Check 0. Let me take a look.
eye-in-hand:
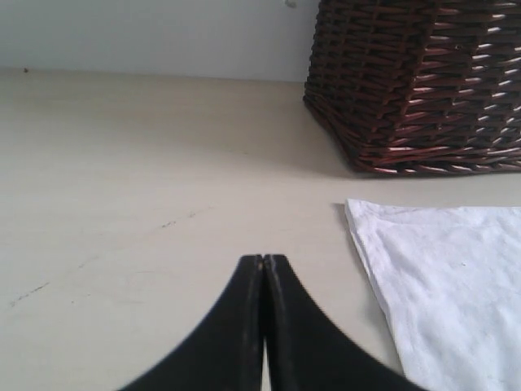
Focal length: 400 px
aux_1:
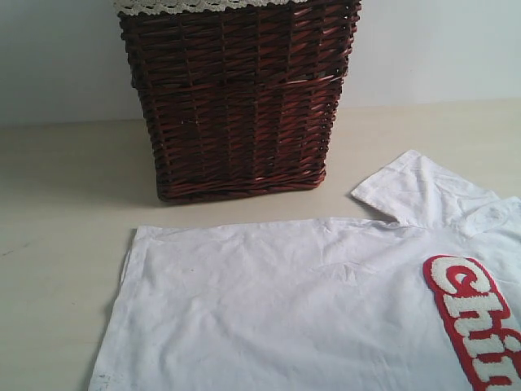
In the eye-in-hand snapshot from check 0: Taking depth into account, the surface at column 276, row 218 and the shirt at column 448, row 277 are 16 cm apart.
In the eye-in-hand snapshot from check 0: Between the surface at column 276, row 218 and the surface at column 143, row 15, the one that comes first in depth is the surface at column 276, row 218.
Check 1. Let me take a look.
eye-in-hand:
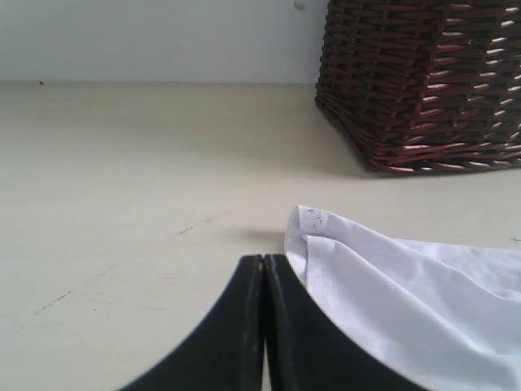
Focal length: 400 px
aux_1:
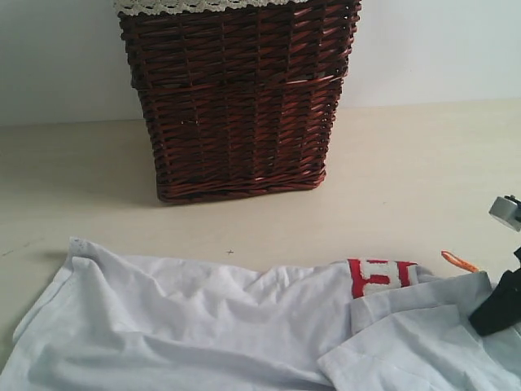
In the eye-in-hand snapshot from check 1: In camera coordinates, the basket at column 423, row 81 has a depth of 38 cm.
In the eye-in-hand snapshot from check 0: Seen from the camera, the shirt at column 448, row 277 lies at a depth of 35 cm.
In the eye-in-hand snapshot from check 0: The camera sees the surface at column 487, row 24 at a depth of 36 cm.
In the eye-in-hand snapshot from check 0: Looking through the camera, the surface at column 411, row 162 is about 45 cm away.
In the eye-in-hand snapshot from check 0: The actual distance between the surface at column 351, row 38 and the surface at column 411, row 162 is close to 15 cm.
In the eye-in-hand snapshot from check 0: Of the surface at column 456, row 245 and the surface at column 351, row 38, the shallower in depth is the surface at column 456, row 245.
